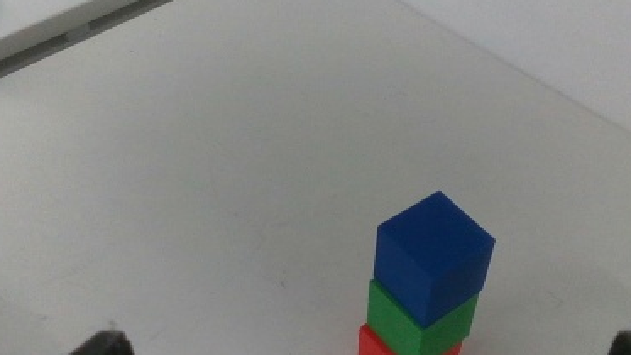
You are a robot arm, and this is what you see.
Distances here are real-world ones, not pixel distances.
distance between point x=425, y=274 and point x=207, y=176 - 304 millimeters
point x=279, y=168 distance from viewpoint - 683 millimeters
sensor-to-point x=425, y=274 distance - 420 millimeters
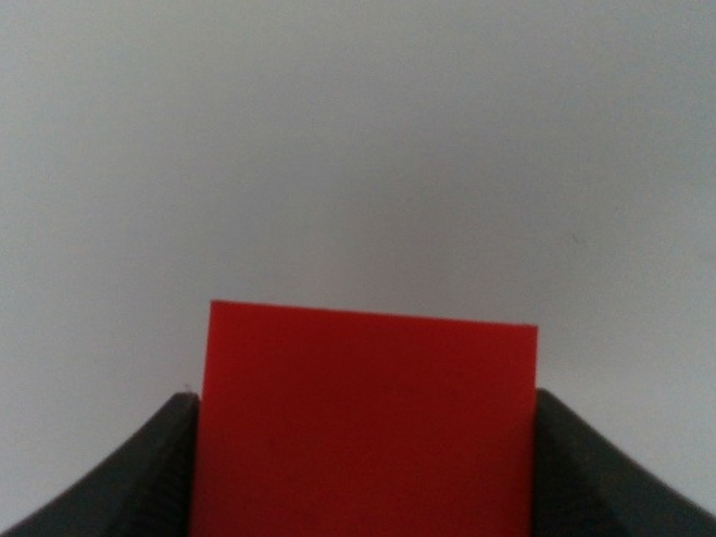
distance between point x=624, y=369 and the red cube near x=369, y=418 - 112 millimeters
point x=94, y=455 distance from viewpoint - 182 millimeters
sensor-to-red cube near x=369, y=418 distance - 107 millimeters
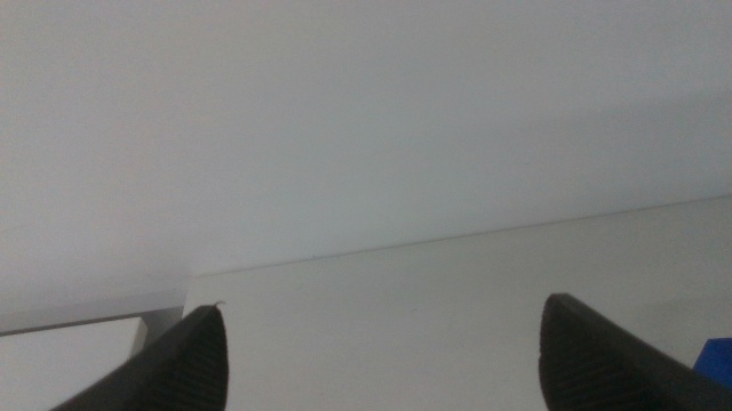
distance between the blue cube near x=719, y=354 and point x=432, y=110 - 363 millimeters
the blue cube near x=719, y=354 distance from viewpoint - 382 millimeters
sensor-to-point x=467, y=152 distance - 645 millimeters
